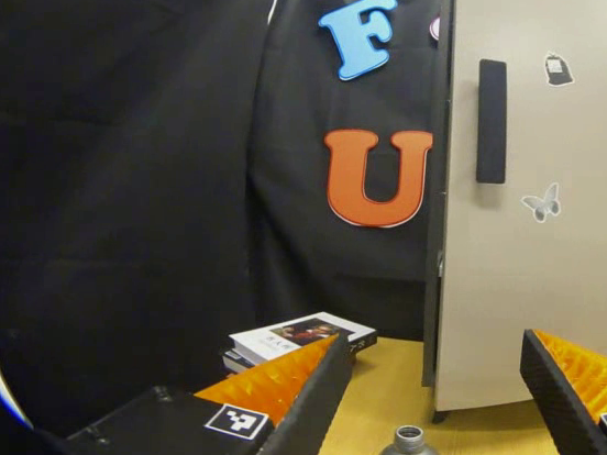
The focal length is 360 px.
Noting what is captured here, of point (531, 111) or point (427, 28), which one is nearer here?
point (531, 111)

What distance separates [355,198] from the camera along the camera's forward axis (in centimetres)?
93.2

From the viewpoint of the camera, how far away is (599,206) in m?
0.312

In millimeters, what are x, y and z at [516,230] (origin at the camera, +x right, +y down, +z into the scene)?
(231, 9, 337)

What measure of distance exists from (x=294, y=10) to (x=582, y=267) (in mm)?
1213

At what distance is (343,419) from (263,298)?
57.9 cm

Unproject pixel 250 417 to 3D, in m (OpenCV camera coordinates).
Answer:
(-0.022, 0.061, 0.089)

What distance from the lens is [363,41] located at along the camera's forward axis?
3.092ft

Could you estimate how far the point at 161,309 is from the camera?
86.3 centimetres

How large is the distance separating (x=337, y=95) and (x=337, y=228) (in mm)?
436

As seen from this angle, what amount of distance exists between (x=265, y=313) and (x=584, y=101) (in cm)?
105.2

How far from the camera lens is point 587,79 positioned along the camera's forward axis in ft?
0.974

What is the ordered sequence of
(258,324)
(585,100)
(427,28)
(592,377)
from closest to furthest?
(592,377), (585,100), (427,28), (258,324)

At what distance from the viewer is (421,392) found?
2.074 feet

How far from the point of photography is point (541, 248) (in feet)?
1.094

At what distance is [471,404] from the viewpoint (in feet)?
1.185

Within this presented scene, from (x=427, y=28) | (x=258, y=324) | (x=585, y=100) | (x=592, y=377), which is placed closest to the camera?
(x=592, y=377)

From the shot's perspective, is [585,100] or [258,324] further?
[258,324]

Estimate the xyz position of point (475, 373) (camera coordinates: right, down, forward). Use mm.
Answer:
(185, 209, 358)

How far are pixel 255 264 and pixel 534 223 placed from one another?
34.35 inches

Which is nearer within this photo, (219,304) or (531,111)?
(531,111)

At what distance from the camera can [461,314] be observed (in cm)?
35.3

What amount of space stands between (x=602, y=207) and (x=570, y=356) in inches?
13.60
